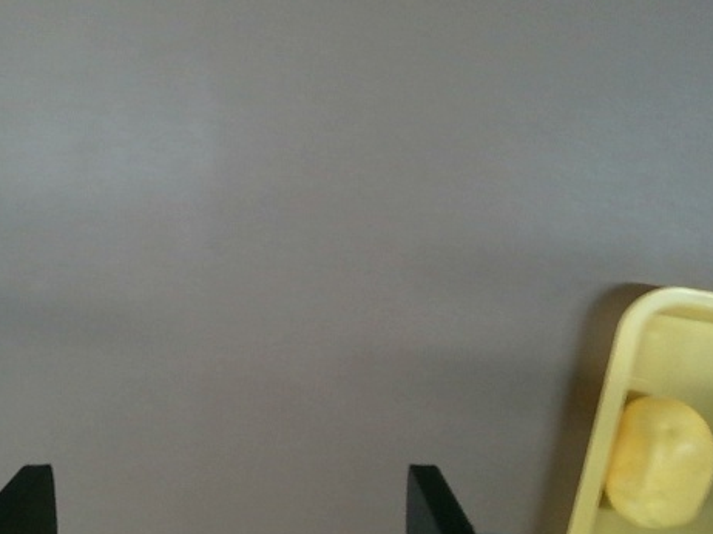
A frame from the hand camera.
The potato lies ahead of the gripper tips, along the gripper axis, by 24 cm.
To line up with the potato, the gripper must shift right.
